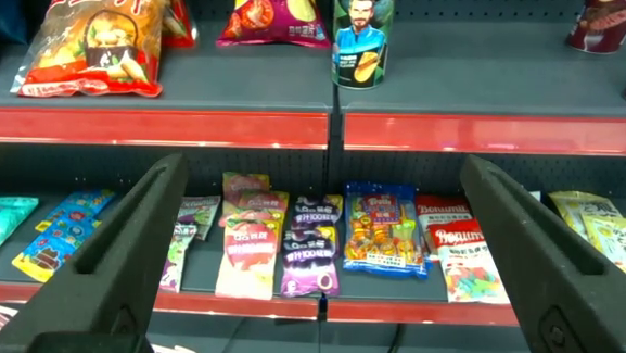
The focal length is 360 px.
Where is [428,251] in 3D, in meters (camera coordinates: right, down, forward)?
(0.238, 0.156, 0.737)

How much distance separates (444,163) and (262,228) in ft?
1.46

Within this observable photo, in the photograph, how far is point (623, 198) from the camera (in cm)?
87.8

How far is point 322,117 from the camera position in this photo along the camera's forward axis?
0.39m

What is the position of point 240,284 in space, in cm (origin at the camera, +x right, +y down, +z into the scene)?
(-14.0, 20.8, 67.4)

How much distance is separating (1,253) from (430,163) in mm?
1018

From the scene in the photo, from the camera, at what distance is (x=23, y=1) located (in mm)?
570

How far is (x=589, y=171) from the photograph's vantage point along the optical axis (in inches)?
33.64

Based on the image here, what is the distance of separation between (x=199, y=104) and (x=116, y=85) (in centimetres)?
10.7

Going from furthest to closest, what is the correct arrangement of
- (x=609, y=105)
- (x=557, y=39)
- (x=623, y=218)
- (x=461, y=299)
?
1. (x=623, y=218)
2. (x=461, y=299)
3. (x=557, y=39)
4. (x=609, y=105)

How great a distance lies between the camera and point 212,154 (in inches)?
32.85

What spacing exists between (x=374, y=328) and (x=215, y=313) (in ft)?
1.69

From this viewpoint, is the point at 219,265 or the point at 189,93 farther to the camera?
the point at 219,265

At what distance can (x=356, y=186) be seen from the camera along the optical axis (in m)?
0.83

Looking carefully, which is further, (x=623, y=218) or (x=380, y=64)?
(x=623, y=218)

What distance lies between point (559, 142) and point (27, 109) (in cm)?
61.0

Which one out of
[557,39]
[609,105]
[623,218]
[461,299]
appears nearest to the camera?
[609,105]

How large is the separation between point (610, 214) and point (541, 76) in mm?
574

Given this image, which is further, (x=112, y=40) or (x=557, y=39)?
(x=557, y=39)

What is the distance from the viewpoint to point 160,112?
396 millimetres

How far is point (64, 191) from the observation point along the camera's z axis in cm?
89.0

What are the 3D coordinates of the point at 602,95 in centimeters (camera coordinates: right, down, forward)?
(33.2, -9.3, 41.5)

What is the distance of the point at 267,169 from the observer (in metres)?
0.85
